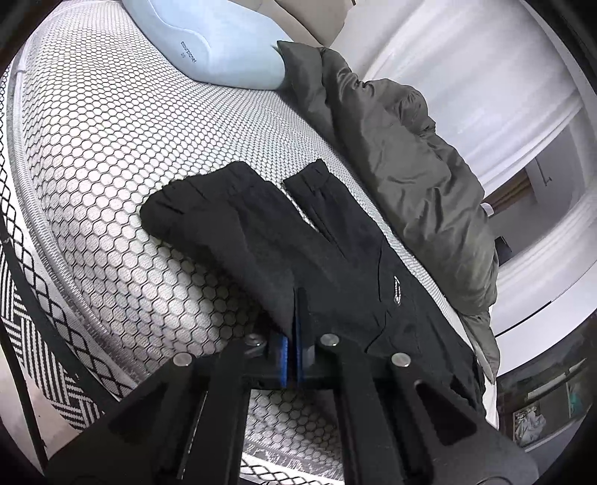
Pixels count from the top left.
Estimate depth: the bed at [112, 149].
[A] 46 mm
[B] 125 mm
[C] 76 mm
B

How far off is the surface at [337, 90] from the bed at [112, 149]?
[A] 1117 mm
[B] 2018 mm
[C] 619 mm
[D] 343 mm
C

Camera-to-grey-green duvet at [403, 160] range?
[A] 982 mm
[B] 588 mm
B

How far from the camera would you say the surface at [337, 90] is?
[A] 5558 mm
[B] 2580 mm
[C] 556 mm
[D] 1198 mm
C

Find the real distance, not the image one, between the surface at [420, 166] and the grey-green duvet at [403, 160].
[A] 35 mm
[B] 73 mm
B

